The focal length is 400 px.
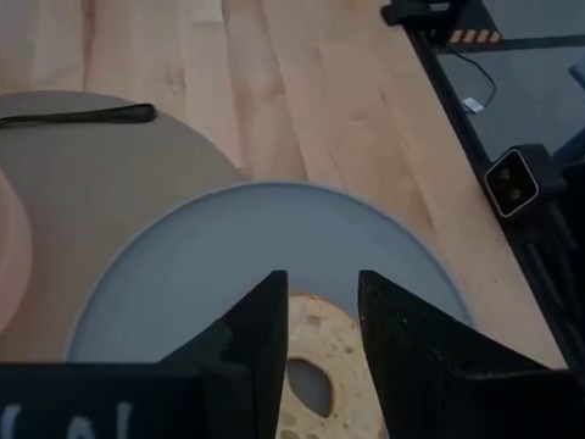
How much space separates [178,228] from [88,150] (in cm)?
11.7

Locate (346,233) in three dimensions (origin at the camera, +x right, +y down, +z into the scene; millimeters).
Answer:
(42, 11, 308)

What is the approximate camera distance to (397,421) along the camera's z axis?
0.259 ft

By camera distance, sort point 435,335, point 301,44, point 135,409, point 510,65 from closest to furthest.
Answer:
point 135,409, point 435,335, point 301,44, point 510,65

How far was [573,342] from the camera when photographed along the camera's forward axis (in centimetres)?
28.9

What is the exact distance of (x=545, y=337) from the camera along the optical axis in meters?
0.292

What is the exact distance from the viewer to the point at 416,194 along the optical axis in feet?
1.122

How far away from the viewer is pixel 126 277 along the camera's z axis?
0.275m

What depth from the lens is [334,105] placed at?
38.4 centimetres

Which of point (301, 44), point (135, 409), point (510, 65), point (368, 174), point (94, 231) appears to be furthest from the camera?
point (510, 65)

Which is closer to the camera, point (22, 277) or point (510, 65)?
point (22, 277)

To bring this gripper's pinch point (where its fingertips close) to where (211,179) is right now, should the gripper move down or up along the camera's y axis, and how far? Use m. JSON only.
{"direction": "up", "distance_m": 0.053}

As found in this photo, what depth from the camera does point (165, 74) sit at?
38.5 cm

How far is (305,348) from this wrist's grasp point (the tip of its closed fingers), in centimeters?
15.6

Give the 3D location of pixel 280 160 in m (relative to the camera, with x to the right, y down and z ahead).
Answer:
(-0.010, -0.052, 0.348)

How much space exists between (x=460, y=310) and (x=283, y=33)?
13.07 inches

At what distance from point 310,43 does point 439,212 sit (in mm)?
231

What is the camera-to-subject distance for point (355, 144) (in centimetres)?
36.3

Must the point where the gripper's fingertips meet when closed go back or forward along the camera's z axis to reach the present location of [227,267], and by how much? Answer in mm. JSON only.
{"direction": "forward", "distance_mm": 181}

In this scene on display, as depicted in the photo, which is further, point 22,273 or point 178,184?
point 178,184

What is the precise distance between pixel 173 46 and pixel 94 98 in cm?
9.9

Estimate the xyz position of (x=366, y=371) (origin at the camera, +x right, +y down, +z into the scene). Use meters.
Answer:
(0.047, 0.097, 0.250)

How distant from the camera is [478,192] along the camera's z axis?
34.8cm

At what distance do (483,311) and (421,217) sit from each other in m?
0.087

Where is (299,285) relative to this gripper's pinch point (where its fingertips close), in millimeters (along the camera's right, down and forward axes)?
(-5, 29, 179)

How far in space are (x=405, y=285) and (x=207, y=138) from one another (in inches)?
8.21

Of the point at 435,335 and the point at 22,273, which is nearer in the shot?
the point at 435,335
